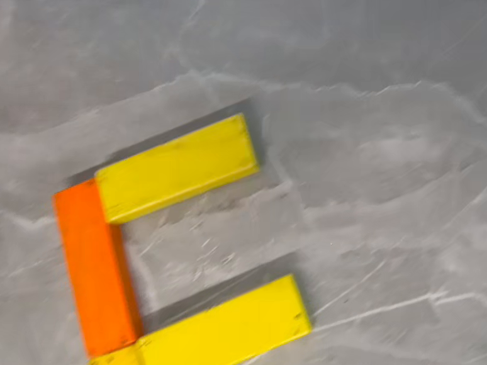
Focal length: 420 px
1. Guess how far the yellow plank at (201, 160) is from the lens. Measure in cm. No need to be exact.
Estimated at 23 centimetres.
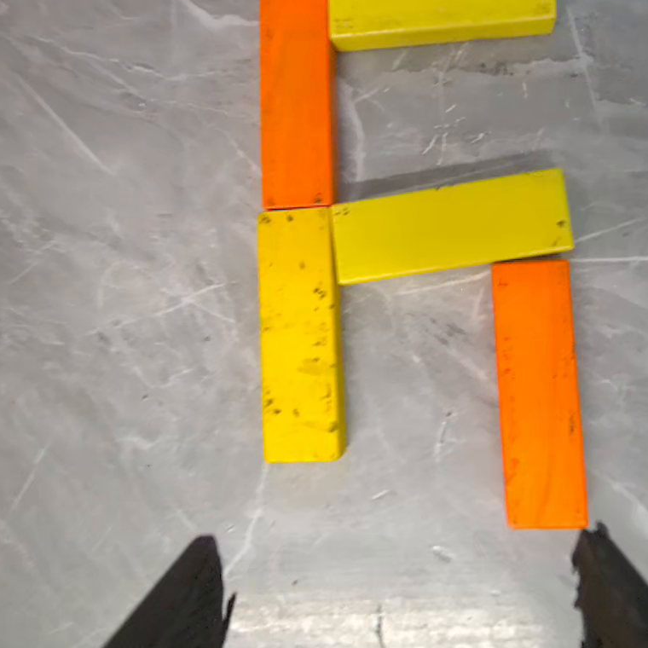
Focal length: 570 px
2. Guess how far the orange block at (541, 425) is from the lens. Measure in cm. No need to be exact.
Estimated at 21 centimetres.
